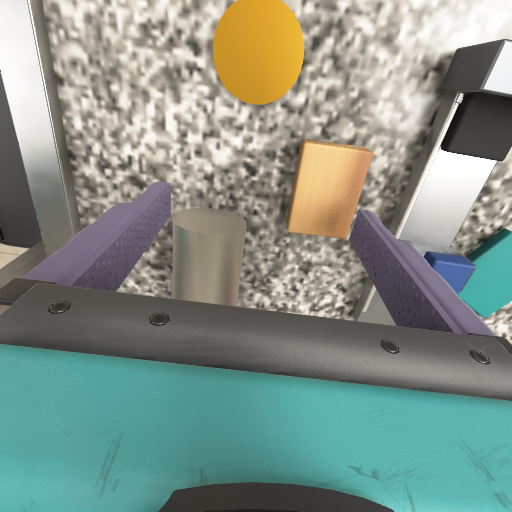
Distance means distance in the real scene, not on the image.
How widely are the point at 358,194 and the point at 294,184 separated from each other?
4.9 cm

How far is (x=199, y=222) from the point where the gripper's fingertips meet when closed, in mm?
49

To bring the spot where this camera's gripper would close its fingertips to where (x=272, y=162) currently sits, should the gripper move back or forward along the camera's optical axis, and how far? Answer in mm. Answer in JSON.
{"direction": "forward", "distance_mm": 25}

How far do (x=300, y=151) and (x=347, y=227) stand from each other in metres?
0.07

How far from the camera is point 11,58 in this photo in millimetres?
192

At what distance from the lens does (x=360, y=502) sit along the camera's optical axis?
42 mm

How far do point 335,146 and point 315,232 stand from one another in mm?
66

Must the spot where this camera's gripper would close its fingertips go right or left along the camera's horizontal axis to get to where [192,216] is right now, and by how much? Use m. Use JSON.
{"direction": "left", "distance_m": 0.054}

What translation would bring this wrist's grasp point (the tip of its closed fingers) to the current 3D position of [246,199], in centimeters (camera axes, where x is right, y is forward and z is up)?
(-1.3, 4.0, 1.7)

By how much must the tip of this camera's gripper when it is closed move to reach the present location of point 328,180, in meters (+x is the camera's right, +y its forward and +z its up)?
(0.048, 0.011, 0.025)

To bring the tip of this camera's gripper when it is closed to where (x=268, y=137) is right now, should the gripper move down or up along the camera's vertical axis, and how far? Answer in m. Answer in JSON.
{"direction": "up", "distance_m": 0.059}

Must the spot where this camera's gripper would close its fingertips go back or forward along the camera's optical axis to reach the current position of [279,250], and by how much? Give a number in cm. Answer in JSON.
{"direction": "forward", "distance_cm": 6.4}

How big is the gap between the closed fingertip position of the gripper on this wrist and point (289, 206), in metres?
0.04

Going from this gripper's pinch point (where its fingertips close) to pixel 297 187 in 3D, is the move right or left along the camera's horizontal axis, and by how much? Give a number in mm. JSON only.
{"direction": "right", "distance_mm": 26}

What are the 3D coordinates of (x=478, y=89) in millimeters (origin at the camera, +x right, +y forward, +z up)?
(126, 166, 94)

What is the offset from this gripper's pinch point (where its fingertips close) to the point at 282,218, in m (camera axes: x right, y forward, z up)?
(0.018, 0.048, 0.002)

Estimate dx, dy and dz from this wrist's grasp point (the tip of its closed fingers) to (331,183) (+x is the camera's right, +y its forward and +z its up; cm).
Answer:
(5.1, 1.2, 2.3)

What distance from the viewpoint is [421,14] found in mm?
184

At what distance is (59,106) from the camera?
0.706 feet

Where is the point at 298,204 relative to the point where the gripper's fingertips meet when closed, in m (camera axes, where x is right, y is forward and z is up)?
(0.027, 0.020, 0.009)
